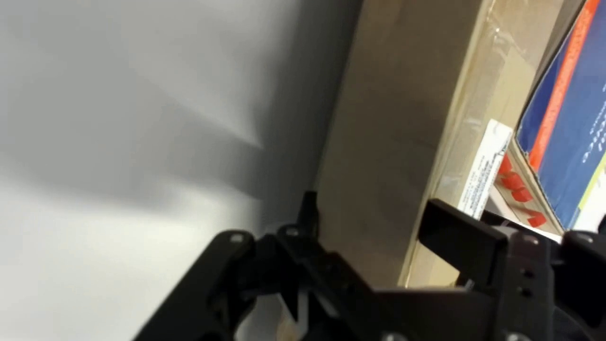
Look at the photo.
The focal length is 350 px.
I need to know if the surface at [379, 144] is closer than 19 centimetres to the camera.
yes
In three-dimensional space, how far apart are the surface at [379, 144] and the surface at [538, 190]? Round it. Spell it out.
twenty-two centimetres
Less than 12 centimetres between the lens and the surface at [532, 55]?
no
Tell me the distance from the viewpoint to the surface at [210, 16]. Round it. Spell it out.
thirteen centimetres
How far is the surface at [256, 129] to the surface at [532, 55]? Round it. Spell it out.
fifteen centimetres
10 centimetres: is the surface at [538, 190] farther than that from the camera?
yes
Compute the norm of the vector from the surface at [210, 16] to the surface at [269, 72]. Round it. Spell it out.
three centimetres
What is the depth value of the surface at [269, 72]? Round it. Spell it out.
fifteen centimetres
